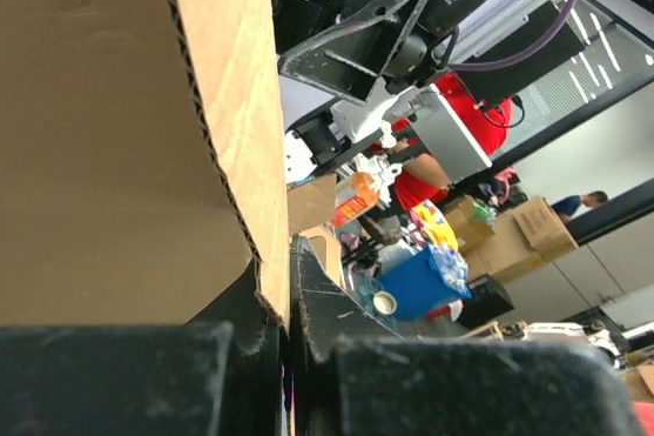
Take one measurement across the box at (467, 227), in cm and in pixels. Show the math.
Actual size: about 42.4 cm
Edges: (452, 203), (478, 243)
Size in the image = sqrt((478 - 452)^2 + (243 - 203)^2) = 48 px
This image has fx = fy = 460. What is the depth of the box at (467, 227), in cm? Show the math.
Distance = focal length * actual size / size in the image = 460 * 42.4 / 48 = 406.3 cm
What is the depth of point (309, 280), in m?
0.103
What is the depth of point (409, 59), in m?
0.425
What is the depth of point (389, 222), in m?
2.030
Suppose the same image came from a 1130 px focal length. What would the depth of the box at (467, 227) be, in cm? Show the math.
Distance = focal length * actual size / size in the image = 1130 * 42.4 / 48 = 998.2 cm
